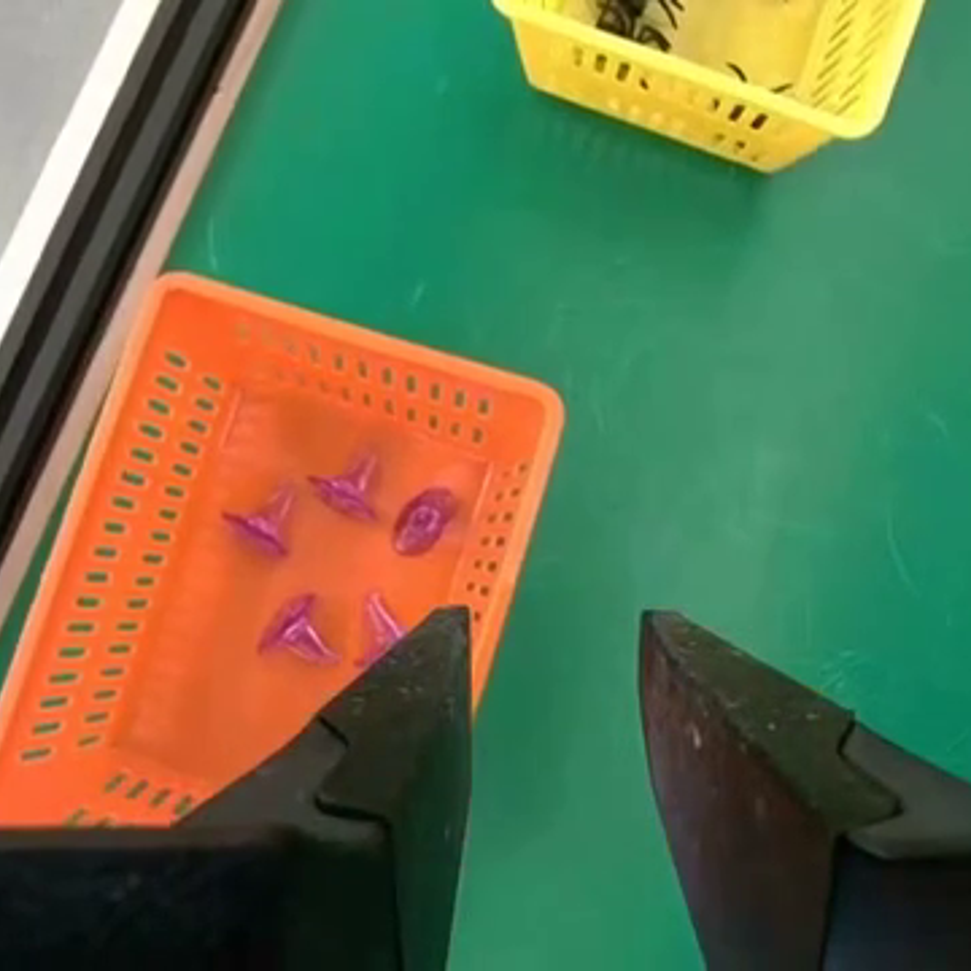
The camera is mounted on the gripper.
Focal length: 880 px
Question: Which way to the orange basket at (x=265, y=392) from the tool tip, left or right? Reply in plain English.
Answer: Left, no doubt.

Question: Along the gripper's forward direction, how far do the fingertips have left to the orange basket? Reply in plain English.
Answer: Still 17.1 cm.

